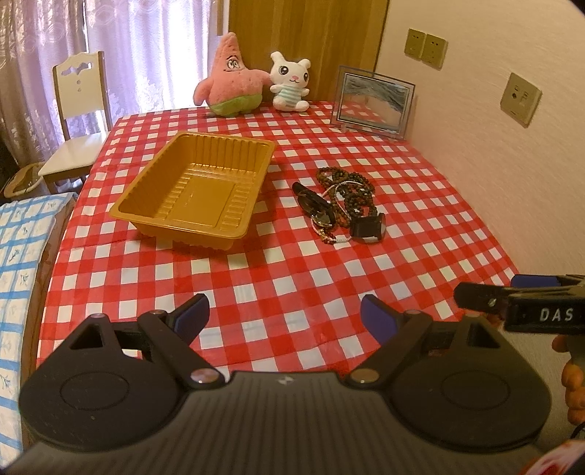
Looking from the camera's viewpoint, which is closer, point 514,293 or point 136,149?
point 514,293

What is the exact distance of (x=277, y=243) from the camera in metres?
0.42

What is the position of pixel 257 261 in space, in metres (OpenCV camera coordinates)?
(-0.040, 0.043, 0.392)

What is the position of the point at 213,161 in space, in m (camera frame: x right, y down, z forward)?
(-0.148, -0.145, 0.538)

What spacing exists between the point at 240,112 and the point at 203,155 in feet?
0.91

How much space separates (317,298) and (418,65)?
0.69m

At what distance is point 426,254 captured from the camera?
42.3 centimetres

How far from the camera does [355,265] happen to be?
0.40 metres

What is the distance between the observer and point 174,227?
33.7 cm

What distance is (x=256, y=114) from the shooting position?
73.9 centimetres

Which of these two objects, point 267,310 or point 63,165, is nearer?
point 267,310

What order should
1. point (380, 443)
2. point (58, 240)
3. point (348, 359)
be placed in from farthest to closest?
1. point (58, 240)
2. point (348, 359)
3. point (380, 443)

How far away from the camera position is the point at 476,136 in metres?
0.48

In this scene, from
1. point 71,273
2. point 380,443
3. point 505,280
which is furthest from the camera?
point 505,280

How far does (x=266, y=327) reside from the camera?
0.32 metres

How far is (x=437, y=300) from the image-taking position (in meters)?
0.36

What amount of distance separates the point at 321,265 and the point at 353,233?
76mm

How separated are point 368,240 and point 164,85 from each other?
1.54 meters

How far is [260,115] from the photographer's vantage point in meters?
0.73

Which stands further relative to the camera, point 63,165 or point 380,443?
point 63,165

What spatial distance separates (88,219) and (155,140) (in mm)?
287

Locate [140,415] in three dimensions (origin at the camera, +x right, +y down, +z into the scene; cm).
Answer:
(-3.0, 3.8, 4.1)

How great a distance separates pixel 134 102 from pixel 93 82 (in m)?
0.32
